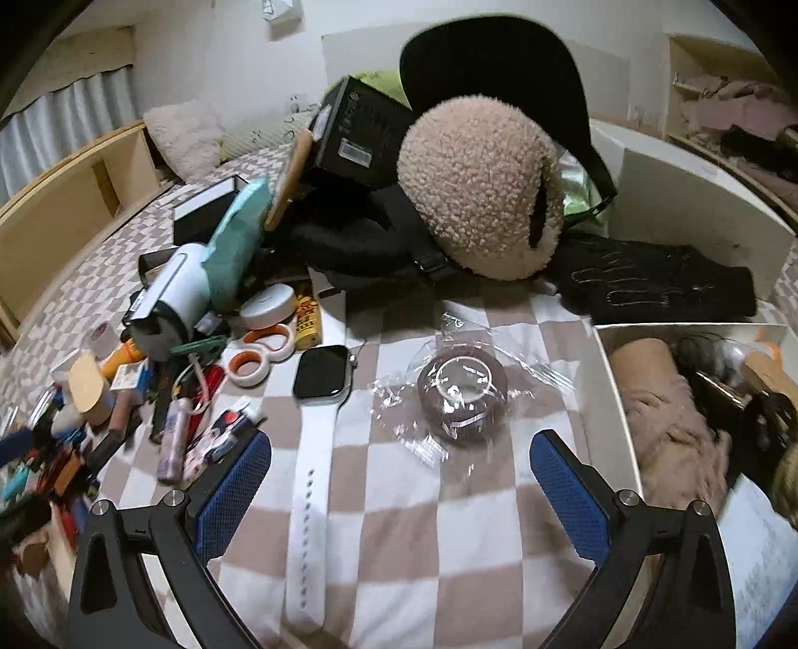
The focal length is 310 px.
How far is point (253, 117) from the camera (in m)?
0.825
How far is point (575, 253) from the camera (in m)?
0.229
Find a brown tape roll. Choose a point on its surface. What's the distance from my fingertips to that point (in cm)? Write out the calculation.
Where the fingertips would meet: pixel (404, 428), depth ≈ 12.9 cm
Brown tape roll: pixel (464, 384), depth ≈ 15.3 cm
Ahead = object depth − fingertip depth = 15.3 − 12.9 = 2.4 cm
Right of the fingertips ≈ 3.0 cm
Down from the fingertips ≈ -1.6 cm
Distance = √(ahead² + right² + down²) = √(2.4² + 3.0² + (-1.6)²) = 4.2 cm
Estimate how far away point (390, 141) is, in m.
0.222
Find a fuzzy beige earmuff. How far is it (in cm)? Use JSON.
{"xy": [478, 169], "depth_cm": 17.3}
